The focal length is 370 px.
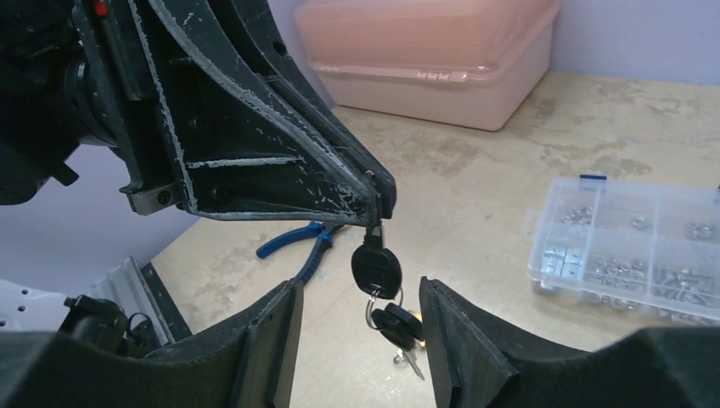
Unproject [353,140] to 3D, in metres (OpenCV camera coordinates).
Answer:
(-0.005, -0.026, 0.140)

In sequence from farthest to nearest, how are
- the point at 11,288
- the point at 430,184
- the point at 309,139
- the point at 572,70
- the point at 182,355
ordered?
the point at 572,70, the point at 430,184, the point at 11,288, the point at 309,139, the point at 182,355

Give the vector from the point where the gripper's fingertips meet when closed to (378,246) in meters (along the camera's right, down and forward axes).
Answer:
(0.006, -0.012, -0.006)

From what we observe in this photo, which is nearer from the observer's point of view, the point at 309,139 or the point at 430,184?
the point at 309,139

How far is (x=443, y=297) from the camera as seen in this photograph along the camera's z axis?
4.22 inches

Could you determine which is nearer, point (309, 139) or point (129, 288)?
point (309, 139)

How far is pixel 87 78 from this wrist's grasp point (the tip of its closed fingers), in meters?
0.154

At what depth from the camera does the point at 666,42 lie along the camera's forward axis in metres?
0.500

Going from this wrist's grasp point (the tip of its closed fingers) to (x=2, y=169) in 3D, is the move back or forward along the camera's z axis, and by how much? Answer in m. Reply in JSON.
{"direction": "forward", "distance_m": 0.050}

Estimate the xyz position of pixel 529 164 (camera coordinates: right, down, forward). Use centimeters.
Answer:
(22.5, -6.2, 50.9)

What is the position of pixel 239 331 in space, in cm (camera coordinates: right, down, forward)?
(-2.8, 2.7, 8.1)

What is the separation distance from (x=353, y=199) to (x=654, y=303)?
0.314 metres

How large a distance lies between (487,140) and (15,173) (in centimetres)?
54.0

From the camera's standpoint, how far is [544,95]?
0.600m

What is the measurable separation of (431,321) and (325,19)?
25.12 inches

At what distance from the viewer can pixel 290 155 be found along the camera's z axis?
0.137 metres

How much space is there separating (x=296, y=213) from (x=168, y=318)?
1.699 ft

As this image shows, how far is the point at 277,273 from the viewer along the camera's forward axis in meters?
0.539

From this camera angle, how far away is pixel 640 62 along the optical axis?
1.764 feet

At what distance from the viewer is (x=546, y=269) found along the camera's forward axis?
358 mm

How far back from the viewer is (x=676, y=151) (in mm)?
440

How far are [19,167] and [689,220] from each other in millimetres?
516

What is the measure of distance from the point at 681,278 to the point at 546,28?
414 mm

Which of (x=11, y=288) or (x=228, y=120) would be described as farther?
(x=11, y=288)

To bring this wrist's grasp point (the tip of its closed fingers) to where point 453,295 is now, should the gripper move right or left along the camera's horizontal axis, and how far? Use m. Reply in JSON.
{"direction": "right", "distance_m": 0.028}

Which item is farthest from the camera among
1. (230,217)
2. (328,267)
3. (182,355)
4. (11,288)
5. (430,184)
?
(430,184)

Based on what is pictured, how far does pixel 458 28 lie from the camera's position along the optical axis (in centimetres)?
47.3
